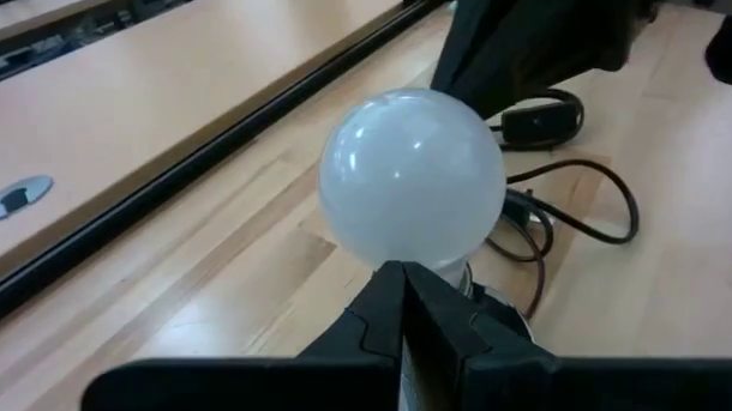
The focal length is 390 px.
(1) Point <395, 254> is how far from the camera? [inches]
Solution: Approximately 4.6 in.
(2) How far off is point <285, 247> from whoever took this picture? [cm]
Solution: Approximately 29.6 cm.
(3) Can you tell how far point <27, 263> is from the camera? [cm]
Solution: Somewhere near 31.3 cm.
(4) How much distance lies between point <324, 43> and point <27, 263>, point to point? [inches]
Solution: Roughly 18.3 in.
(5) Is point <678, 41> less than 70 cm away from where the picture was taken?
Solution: yes
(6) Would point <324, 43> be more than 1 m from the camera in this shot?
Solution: no
